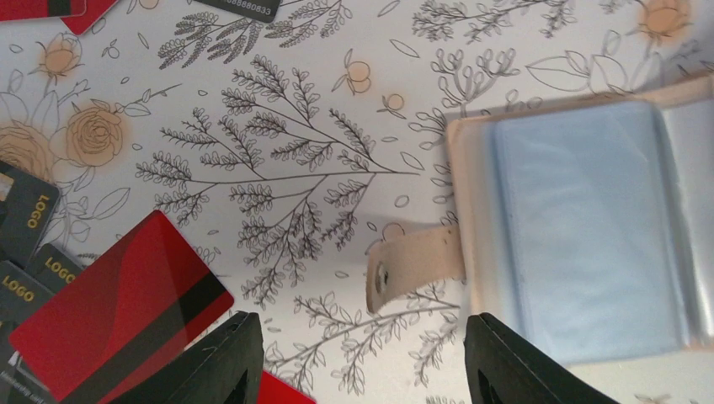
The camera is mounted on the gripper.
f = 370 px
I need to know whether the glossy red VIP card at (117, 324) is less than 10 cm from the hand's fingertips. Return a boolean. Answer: false
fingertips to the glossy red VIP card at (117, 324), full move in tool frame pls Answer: left: 10.7 cm / down: 4.3 cm / forward: 4.6 cm
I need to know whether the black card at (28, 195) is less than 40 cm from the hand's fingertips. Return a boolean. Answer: true
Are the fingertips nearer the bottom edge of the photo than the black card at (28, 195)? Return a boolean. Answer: true
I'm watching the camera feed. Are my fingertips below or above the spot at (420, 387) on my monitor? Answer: above
